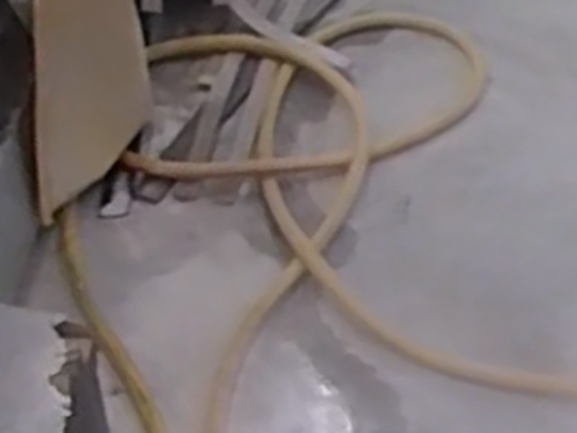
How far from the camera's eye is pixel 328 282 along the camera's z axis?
6.351ft

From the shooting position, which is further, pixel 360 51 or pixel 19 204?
pixel 360 51

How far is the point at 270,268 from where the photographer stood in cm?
194.9

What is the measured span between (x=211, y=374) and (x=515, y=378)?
0.47m

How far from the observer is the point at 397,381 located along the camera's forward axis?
70.89 inches

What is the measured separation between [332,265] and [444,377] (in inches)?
11.22

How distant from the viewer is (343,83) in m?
2.34

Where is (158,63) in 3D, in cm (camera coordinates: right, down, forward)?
(-25.4, -29.8, 231.8)

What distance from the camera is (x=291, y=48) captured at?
7.728ft

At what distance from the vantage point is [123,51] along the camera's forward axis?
1.80 metres

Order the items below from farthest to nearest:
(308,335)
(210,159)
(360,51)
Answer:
1. (360,51)
2. (210,159)
3. (308,335)

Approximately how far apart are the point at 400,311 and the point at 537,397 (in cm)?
26.5

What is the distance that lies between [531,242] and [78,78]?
2.634 ft

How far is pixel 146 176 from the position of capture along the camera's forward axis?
2.07 metres

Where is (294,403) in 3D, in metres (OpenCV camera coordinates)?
(0.009, 0.280, 1.746)

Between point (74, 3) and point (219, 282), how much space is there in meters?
0.51

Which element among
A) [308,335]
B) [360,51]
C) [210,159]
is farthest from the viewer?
[360,51]

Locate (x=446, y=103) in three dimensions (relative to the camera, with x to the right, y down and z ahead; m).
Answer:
(0.305, -0.218, 2.273)

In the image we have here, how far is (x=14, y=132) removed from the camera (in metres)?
1.83

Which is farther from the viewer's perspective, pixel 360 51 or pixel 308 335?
pixel 360 51

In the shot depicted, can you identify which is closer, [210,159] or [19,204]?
[19,204]

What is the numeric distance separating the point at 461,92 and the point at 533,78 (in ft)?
0.50

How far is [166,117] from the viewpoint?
2.22 meters
